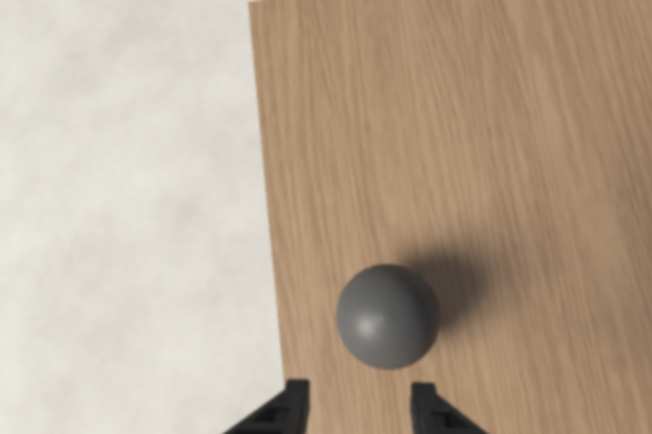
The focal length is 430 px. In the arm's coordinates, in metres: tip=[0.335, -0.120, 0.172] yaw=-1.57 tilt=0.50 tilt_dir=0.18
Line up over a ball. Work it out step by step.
Ball: pixel (388, 316)
Going straight down, the gripper lands at: (374, 366)
Offset right in the image: about 0.007 m
Offset up in the image: about 0.026 m
Image right, in the arm's axes = (cos(yaw), sin(yaw)) = (cos(-1.57), sin(-1.57)) = (0.001, -1.000)
Image up, in the arm's axes = (-sin(yaw), cos(yaw)) = (1.000, 0.001)
Move = offset right * image right + offset up * image up = 0.007 * (0.001, -1.000) + 0.026 * (1.000, 0.001) = (0.026, -0.007) m
Goal = tip + move = (0.335, -0.120) + (0.026, -0.007) = (0.361, -0.127) m
Distance to move = sqrt(0.026^2 + (-0.007)^2) = 0.027 m
Lined up before the move (within 0.02 m)? 0.027 >= 0.02, so no
